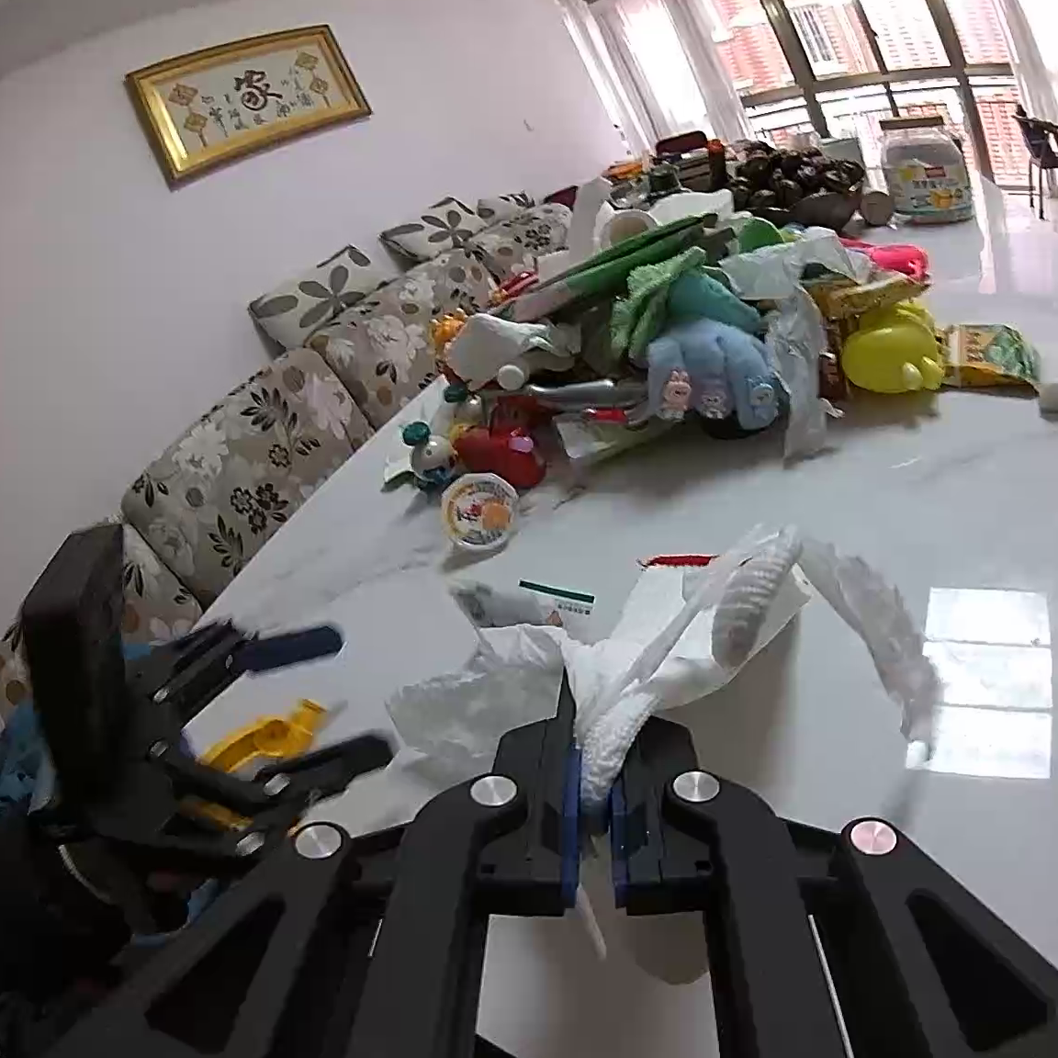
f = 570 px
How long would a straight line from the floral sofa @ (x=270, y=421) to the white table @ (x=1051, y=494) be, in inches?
~65.7 inches
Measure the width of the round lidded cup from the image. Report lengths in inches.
~1.8 inches
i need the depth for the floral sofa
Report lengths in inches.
~54.4 inches
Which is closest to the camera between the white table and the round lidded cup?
The white table
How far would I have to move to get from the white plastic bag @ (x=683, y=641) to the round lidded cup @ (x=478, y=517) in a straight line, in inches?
~9.5 inches
